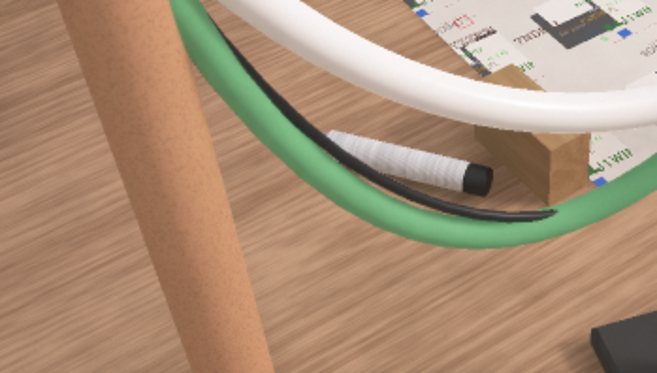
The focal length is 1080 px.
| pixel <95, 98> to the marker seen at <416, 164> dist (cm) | 32.5 |
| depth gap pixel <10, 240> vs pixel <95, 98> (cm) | 32.5 |
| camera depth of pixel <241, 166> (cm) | 61.7 |
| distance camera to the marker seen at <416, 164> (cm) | 58.1 |
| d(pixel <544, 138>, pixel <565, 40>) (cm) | 13.6 |
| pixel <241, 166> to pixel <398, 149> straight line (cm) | 9.2 |
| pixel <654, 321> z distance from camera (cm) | 49.4 |
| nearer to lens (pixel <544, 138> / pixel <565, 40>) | pixel <544, 138> |
